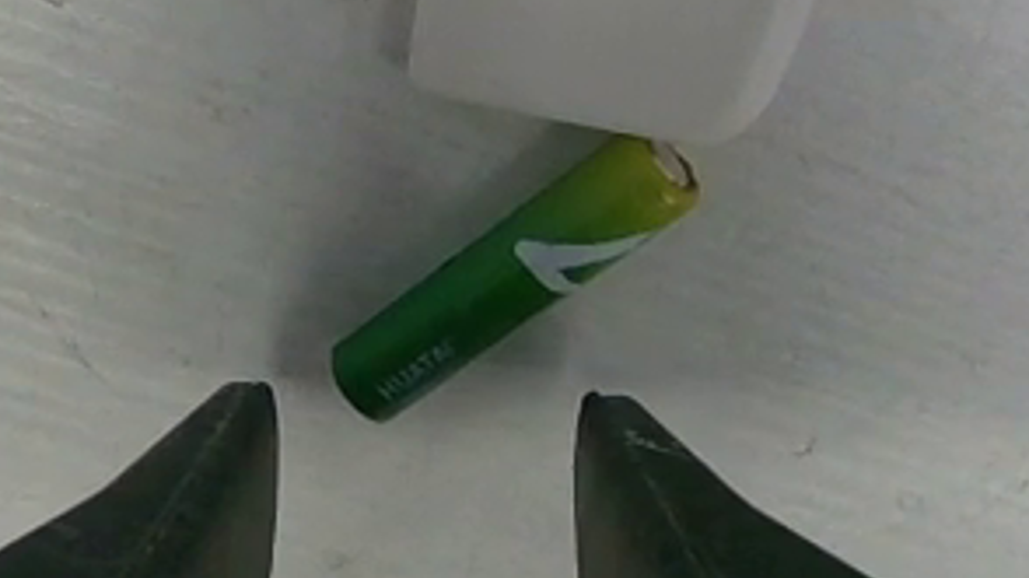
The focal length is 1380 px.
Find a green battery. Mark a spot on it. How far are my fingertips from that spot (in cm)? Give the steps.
Where the fingertips would meet: at (420, 414), depth ≈ 14.9 cm
Green battery: at (631, 190), depth ≈ 13.3 cm
Forward = object depth - fingertip depth = 13.3 - 14.9 = -1.6 cm
Right of the fingertips ≈ 2.1 cm
Down from the fingertips ≈ -2.4 cm
Distance = √(forward² + right² + down²) = √((-1.6)² + 2.1² + (-2.4)²) = 3.6 cm
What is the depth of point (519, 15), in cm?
12.5
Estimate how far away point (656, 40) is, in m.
0.13
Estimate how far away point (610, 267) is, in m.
0.14
